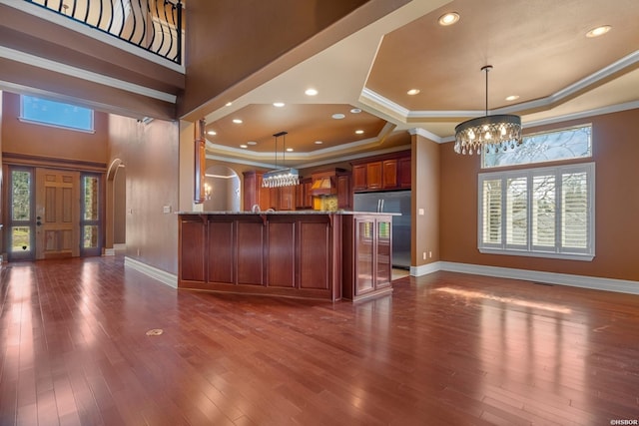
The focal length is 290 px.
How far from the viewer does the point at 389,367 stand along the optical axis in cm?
211

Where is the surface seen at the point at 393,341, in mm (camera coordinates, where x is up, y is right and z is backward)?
(-1137, 657, -2576)

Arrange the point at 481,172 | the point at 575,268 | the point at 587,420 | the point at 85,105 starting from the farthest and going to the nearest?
the point at 481,172
the point at 575,268
the point at 85,105
the point at 587,420

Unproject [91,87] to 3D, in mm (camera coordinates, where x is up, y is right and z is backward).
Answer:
(1616, -2931, -3750)

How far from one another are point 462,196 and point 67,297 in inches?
268

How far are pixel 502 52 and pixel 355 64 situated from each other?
1.63 m

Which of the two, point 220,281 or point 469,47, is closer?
point 469,47

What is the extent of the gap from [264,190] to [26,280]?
535 centimetres

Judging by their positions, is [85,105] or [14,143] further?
[14,143]

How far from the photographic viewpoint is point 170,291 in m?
4.24

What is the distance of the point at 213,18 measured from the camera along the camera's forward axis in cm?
373

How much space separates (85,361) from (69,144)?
25.5 ft

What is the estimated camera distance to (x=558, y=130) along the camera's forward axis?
5.03 metres

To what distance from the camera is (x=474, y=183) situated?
587 cm

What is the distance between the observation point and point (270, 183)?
23.4 feet

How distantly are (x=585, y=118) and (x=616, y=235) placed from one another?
1933mm

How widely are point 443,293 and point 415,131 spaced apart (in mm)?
3054

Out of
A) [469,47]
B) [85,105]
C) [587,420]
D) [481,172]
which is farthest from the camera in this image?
[481,172]

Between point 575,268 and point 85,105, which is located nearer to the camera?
point 85,105

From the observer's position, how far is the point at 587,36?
289 cm

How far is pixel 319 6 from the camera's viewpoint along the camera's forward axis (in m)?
2.30

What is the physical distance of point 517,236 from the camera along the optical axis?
5.38 m

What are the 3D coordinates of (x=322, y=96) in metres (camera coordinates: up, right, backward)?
(1.61, 0.05, -4.03)
